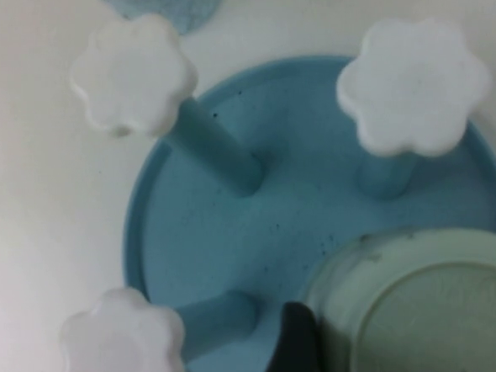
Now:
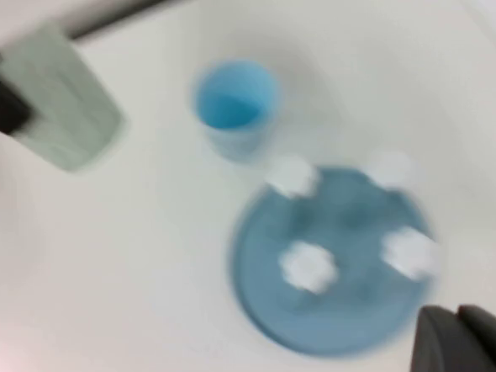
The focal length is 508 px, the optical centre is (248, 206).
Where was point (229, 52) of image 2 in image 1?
out of view
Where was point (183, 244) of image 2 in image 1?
[83, 199]
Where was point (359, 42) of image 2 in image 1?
out of view
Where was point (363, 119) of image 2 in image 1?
out of view
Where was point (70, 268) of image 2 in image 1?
out of view
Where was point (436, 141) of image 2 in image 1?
out of view
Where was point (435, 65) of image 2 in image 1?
out of view
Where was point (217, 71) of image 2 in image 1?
out of view
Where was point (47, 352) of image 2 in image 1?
out of view
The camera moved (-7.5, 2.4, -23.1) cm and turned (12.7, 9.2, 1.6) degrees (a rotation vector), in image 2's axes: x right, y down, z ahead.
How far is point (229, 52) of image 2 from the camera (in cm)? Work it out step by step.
In image 1: out of view, so can't triangulate
Depth by eye ≈ 57.6 cm
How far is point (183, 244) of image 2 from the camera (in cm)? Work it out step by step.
In image 1: (83, 199)
Lens distortion: small
Without the rotation = (83, 199) rotated by (-12.7, -9.2, -1.6) degrees = (-17, 323)
Disparity in x = -17 − 183 = -200 px
Pixels from centre = -17 − 248 = -265 px
Depth = (focal length × move right − pixels from centre × move ahead) / disparity = (508 × (-7.5) − (-265) × (-23.1)) / (-200) = (-3810 − 6121.5) / (-200) = -9931.5 / (-200) = 49.7 cm
